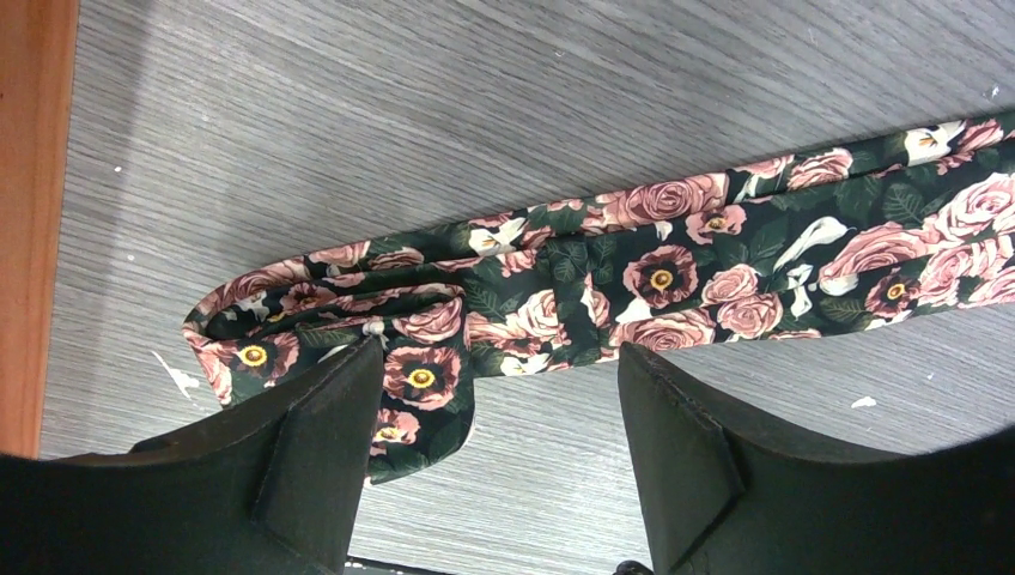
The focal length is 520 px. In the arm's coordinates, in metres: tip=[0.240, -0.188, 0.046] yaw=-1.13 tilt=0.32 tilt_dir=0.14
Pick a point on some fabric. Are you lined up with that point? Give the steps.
Fabric: pixel (833, 240)
Going straight down, the gripper lands at: (492, 309)
Error right in the picture ≈ 0.108 m
Error up in the picture ≈ 0.021 m
Picture right, in the arm's axes = (cos(yaw), sin(yaw)) = (cos(-1.13), sin(-1.13)) = (0.427, -0.904)
Picture up, in the arm's axes = (-sin(yaw), cos(yaw)) = (0.904, 0.427)
Move = error right * picture right + error up * picture up = 0.108 * (0.427, -0.904) + 0.021 * (0.904, 0.427) = (0.065, -0.089) m
New position = tip + move = (0.240, -0.188) + (0.065, -0.089) = (0.305, -0.277) m
Length of the move = sqrt(0.065^2 + (-0.089)^2) = 0.110 m
Lined up (within 0.02 m)? 0.110 >= 0.02, so no
